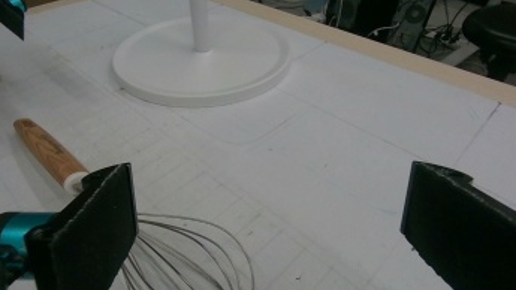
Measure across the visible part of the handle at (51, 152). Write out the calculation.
Real size: about 2.0 cm
Endpoints: (40, 164), (60, 144)
Apparent size = sqrt((60 - 40)^2 + (164 - 144)^2) = 28 px
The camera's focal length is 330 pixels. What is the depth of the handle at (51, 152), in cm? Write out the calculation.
Depth = focal length * real size / apparent size = 330 * 2.0 / 28 = 23.6 cm
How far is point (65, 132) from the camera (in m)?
0.294
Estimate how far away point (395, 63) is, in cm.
37.0
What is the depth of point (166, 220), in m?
0.221
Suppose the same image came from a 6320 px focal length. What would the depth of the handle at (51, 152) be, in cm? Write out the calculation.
Depth = focal length * real size / apparent size = 6320 * 2.0 / 28 = 451.4 cm
